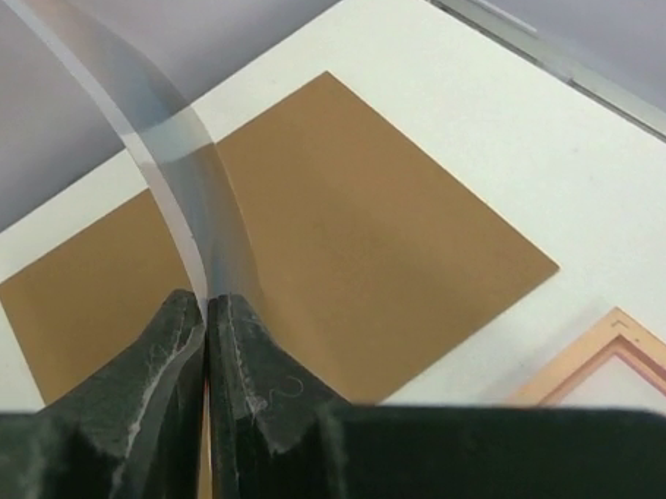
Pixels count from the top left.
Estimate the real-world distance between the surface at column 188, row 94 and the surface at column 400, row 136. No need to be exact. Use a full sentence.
Between the surface at column 188, row 94 and the surface at column 400, row 136, the distance is 254 mm.
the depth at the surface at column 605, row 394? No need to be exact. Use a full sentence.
Relative to the camera, the surface at column 605, row 394 sits at a depth of 489 mm.
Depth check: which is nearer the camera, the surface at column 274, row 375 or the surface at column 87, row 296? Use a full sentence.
For the surface at column 274, row 375 versus the surface at column 87, row 296, closer to the camera is the surface at column 274, row 375.
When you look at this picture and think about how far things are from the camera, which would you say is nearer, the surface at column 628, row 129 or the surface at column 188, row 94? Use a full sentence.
Of the surface at column 628, row 129 and the surface at column 188, row 94, the camera is closer to the surface at column 628, row 129.
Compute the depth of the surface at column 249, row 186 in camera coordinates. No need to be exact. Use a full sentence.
Seen from the camera, the surface at column 249, row 186 lies at a depth of 611 mm.
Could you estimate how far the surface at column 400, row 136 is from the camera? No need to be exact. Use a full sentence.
The surface at column 400, row 136 has a depth from the camera of 622 mm.
